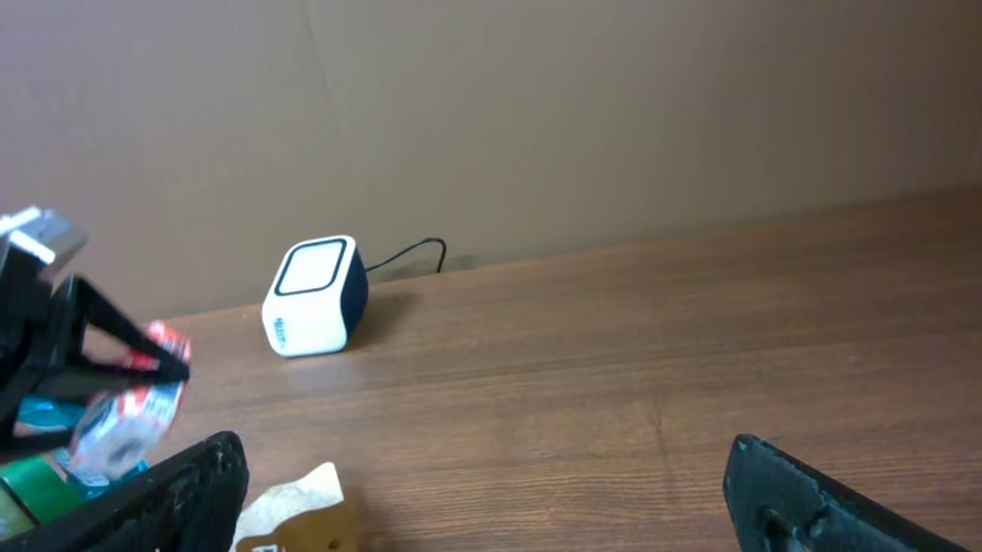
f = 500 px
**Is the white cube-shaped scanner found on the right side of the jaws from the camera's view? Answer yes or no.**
No.

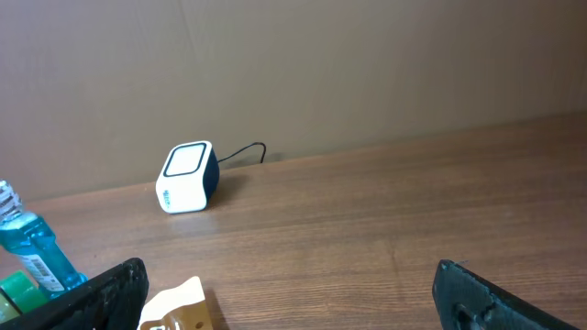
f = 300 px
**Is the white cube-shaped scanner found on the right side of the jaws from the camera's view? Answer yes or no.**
No.

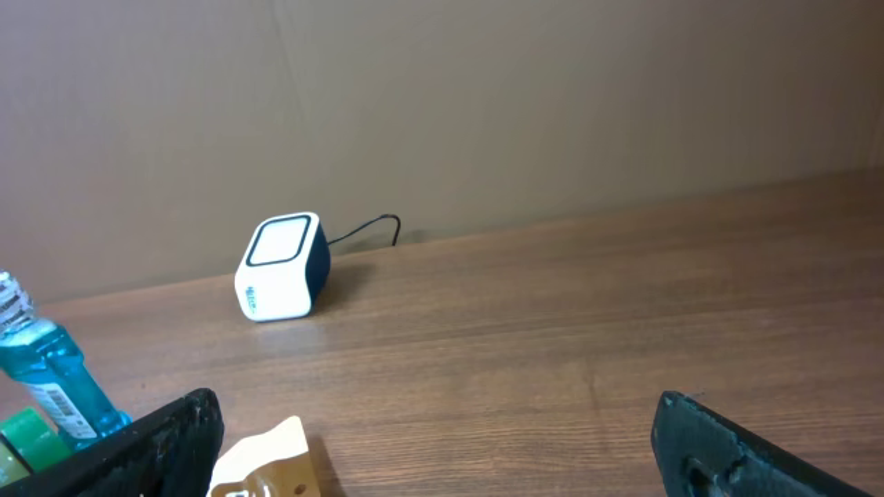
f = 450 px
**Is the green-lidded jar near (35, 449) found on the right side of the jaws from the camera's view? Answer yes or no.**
No.

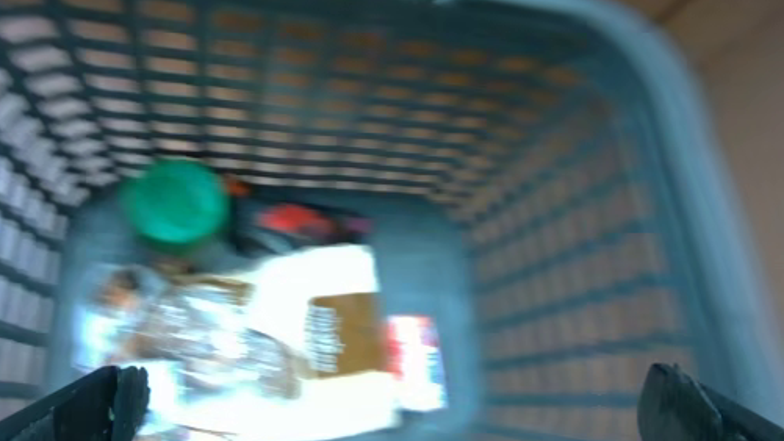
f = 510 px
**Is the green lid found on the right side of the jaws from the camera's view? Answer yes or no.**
No.

